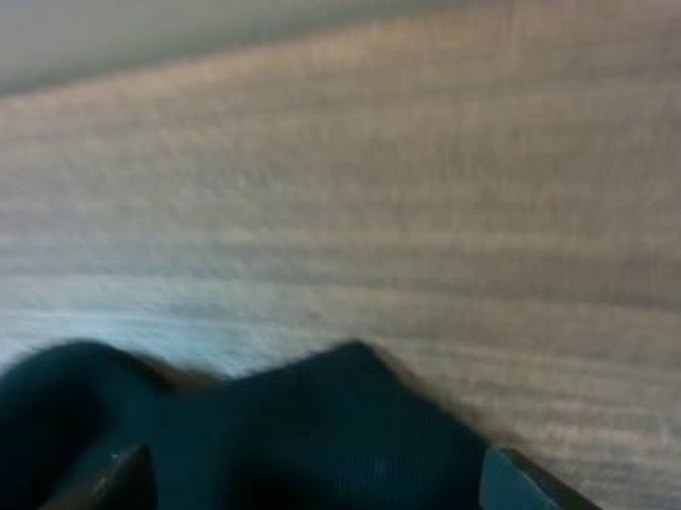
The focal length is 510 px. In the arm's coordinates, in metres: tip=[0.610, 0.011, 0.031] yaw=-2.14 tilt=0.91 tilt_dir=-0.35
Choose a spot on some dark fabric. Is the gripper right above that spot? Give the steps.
Dark fabric: at (319, 471)
Going straight down, the gripper lands at: (363, 483)
Error right in the picture ≈ -0.011 m
Error up in the picture ≈ 0.004 m
Picture right, in the arm's axes = (cos(yaw), sin(yaw)) = (cos(-2.14), sin(-2.14)) = (-0.539, -0.842)
Picture up, in the arm's axes = (-sin(yaw), cos(yaw)) = (0.842, -0.539)
Move = error right · picture right + error up · picture up = -0.011 · (-0.539, -0.842) + 0.004 · (0.842, -0.539) = (0.009, 0.007) m
Goal = tip + move = (0.610, 0.011) + (0.009, 0.007) = (0.619, 0.018) m
Distance to move = √(0.009² + 0.007²) = 0.011 m
Lined up (within 0.02 m)? 0.011 < 0.02, so yes
